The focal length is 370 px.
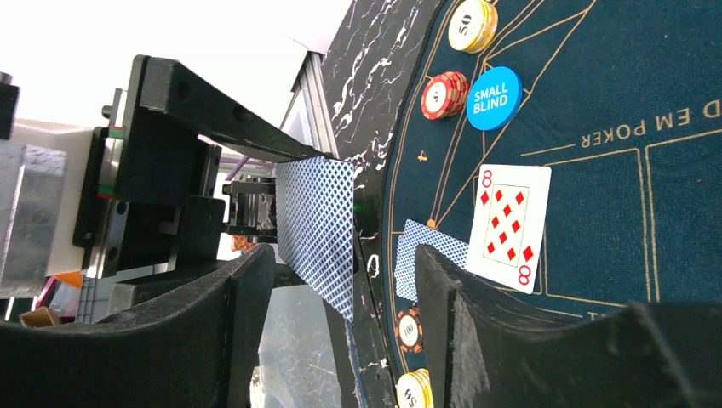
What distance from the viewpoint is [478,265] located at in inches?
11.54

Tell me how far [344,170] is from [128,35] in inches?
22.43

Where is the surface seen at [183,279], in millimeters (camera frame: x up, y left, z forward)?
(-32, 80, 165)

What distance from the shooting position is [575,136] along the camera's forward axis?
233 millimetres

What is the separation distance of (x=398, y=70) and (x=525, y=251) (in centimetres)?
26.1

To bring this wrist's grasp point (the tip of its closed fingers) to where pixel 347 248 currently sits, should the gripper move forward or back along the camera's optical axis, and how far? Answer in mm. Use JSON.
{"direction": "forward", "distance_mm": 19}

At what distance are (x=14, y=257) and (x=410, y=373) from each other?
30.8 centimetres

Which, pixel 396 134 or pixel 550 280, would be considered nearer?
pixel 550 280

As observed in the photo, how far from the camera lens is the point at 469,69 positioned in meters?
0.32

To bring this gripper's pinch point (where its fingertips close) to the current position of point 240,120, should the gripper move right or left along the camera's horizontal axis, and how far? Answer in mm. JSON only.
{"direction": "left", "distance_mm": 52}

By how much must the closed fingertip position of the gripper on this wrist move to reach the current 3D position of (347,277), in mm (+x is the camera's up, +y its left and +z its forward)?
(-15, -1, 21)

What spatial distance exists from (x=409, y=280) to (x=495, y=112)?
0.17 meters

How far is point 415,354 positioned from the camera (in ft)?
1.14

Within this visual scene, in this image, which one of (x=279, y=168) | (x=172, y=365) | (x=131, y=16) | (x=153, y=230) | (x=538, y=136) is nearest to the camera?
(x=172, y=365)

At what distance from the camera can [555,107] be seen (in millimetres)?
247

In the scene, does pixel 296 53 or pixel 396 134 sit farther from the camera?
pixel 296 53

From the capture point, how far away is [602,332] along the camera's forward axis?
3.9 centimetres

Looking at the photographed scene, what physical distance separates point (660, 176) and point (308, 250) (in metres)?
0.19

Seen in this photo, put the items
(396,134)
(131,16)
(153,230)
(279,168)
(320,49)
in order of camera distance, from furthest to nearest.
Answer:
(320,49)
(131,16)
(396,134)
(279,168)
(153,230)

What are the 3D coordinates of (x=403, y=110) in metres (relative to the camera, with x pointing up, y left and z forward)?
(0.106, -0.046, 0.400)

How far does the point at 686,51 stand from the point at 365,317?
0.37 m

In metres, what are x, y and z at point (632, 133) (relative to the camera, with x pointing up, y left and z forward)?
(0.042, -0.150, 0.202)

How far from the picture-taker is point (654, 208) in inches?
7.56

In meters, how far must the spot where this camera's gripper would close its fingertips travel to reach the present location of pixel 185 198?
0.10

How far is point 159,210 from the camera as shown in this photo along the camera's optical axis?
19.0 cm

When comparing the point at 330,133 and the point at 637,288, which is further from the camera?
the point at 330,133

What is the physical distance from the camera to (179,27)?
55.9 cm
